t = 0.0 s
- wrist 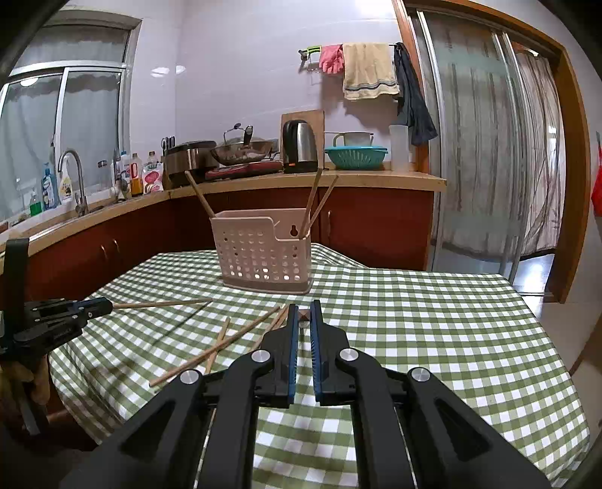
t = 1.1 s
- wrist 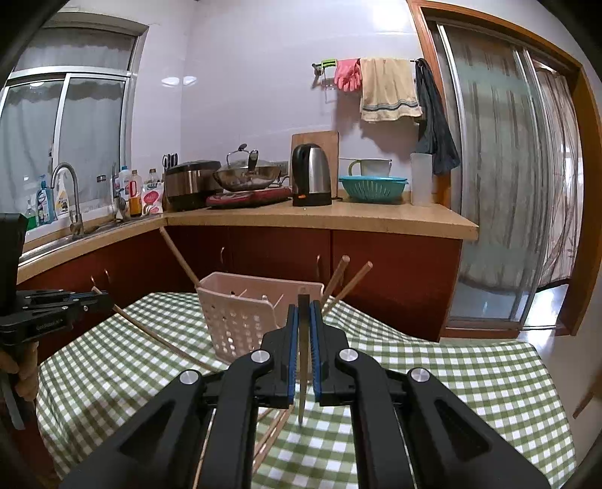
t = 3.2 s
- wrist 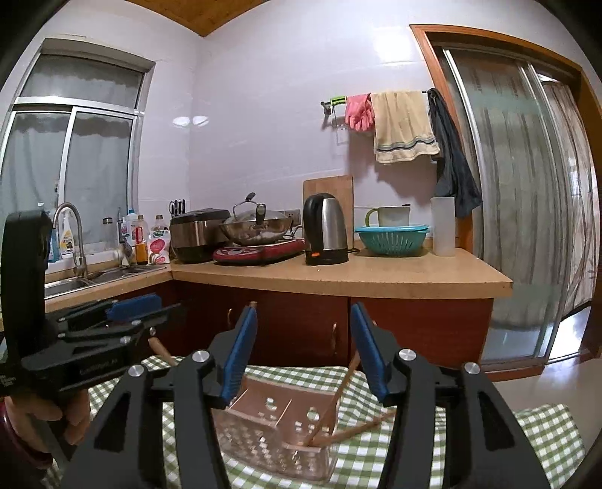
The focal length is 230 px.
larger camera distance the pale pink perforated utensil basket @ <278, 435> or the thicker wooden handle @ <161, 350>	thicker wooden handle
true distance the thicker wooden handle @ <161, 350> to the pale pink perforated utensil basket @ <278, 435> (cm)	16
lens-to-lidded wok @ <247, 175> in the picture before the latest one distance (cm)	88
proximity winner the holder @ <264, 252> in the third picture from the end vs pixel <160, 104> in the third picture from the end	holder @ <264, 252> in the third picture from the end
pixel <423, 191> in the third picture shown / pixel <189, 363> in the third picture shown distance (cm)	109
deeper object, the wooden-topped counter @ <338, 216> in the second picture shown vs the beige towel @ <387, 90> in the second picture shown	beige towel
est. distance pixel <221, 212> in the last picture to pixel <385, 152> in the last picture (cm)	82
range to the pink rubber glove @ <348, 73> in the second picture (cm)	82
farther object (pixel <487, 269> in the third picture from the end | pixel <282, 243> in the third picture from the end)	pixel <487, 269> in the third picture from the end
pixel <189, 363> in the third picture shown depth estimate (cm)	7
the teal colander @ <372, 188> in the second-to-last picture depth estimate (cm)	83
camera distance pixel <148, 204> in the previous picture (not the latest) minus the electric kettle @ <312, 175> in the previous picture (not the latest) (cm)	25
